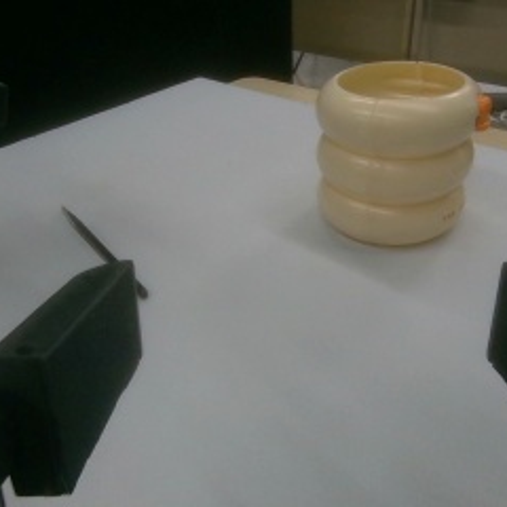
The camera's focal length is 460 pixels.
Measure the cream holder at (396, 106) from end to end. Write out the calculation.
True span ≈ 9.5 cm
Edges: (317, 153), (472, 153)
Span in pixels = 472 - 317 = 155 px
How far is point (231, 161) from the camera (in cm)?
42.4
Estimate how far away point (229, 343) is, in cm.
25.2
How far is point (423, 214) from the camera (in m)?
0.289
